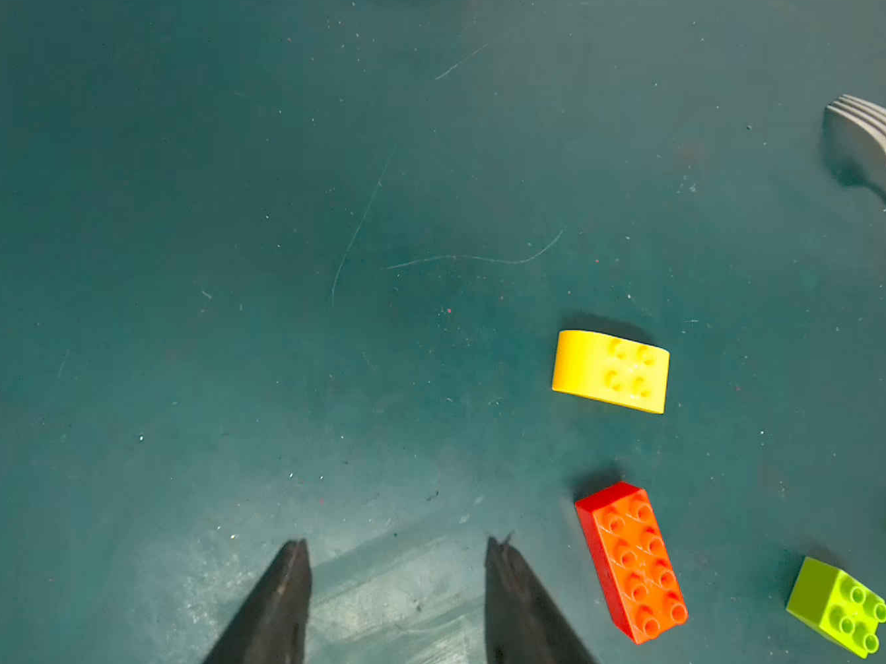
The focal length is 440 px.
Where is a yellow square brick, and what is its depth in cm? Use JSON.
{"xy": [613, 370], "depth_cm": 23.3}
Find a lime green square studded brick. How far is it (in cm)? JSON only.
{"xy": [833, 604], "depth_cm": 23.7}
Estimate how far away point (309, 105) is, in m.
0.245
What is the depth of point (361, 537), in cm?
22.3
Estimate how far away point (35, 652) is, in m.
0.198
